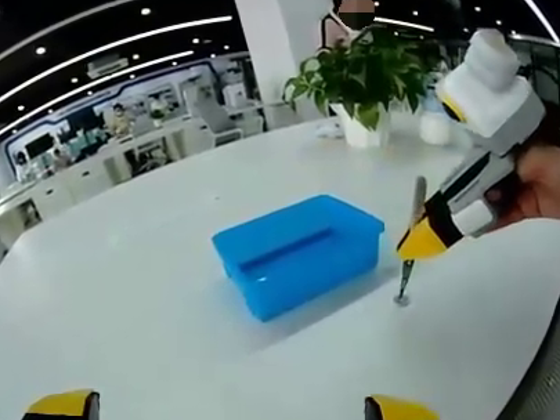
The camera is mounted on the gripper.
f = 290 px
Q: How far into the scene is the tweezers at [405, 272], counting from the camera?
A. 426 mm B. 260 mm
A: B
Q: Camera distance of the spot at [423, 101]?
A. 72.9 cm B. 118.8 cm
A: A
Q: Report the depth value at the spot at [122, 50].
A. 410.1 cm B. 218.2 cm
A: A
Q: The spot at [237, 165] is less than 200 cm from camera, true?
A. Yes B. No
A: A
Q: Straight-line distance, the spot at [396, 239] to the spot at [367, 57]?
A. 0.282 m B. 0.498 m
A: B
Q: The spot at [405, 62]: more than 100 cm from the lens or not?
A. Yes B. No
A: B
